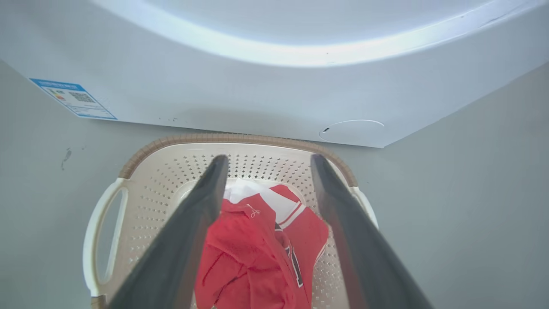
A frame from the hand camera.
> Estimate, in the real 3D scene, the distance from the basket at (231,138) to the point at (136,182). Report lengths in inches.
5.1
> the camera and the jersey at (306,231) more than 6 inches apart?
yes
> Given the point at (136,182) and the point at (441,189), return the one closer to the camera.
point at (136,182)
